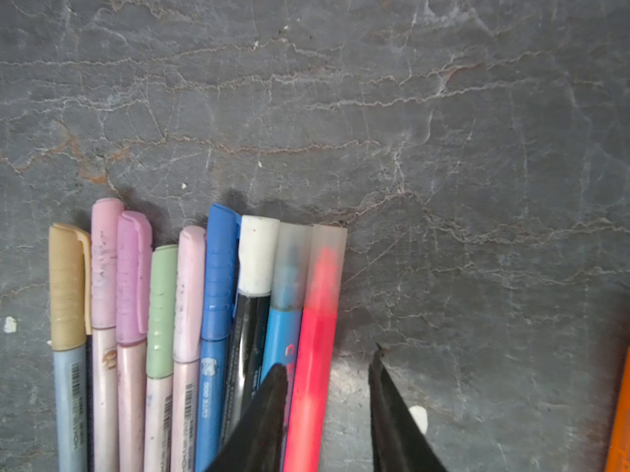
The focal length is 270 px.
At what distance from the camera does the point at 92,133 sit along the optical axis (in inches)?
5.57

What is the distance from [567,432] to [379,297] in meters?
0.095

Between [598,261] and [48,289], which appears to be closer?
[598,261]

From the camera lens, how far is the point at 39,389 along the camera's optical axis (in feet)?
0.501

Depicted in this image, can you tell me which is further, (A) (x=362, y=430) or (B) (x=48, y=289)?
(B) (x=48, y=289)

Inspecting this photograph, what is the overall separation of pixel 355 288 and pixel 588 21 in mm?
145

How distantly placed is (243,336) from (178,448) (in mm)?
62

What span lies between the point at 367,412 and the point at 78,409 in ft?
0.475

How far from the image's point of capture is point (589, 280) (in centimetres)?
11.1

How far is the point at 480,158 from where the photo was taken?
11.6 centimetres

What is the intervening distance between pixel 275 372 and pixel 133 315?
8.4 centimetres

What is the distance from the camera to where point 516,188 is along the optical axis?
114 mm

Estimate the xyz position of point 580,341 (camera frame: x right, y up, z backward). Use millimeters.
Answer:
(113, -42, -113)

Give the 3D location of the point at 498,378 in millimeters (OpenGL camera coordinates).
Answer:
(81, -58, -118)

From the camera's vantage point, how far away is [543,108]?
111mm

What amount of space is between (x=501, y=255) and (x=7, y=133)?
257 millimetres

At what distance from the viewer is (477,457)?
0.121 m

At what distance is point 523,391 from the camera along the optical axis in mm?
117

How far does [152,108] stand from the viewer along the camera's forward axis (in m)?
0.136

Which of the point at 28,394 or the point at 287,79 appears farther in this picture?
the point at 28,394

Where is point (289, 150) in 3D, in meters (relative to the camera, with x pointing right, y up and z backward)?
(-0.012, 0.038, -0.127)
